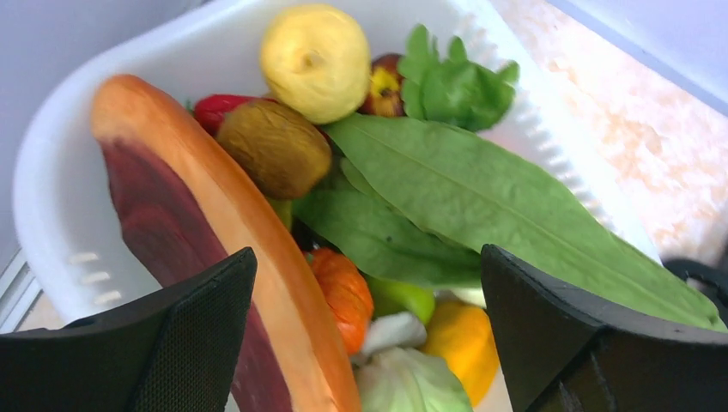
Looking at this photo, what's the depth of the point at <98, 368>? 2.4 inches
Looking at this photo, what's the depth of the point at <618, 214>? 8.7 inches
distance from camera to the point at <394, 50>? 10.7 inches
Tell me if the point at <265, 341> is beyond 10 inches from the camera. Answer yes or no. no
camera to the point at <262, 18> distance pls 8.9 inches
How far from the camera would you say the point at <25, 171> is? 7.0 inches
